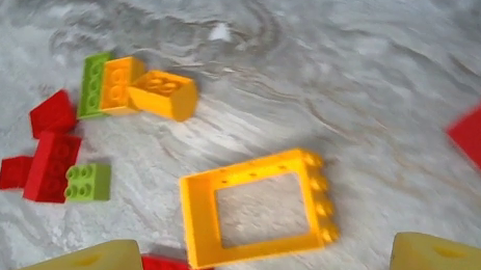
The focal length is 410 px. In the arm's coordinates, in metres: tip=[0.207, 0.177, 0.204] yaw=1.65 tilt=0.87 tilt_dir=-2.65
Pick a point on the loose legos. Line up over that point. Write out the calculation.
Loose legos: at (161, 92)
Spot straight below the gripper: (395, 244)
Gap right in the picture ≈ -0.162 m
Gap up in the picture ≈ 0.119 m
Picture right, in the arm's axes = (cos(yaw), sin(yaw)) = (cos(1.65), sin(1.65)) = (-0.079, 0.997)
Picture up, in the arm's axes = (-sin(yaw), cos(yaw)) = (-0.997, -0.079)
Move = gap right × picture right + gap up × picture up = -0.162 × (-0.079, 0.997) + 0.119 × (-0.997, -0.079) = (-0.106, -0.171) m
New position = tip + move = (0.207, 0.177) + (-0.106, -0.171) = (0.101, 0.006) m
Length of the move = √((-0.106)² + (-0.171)²) = 0.201 m
Already lined up (within 0.02 m)? 0.201 ≥ 0.02, so no
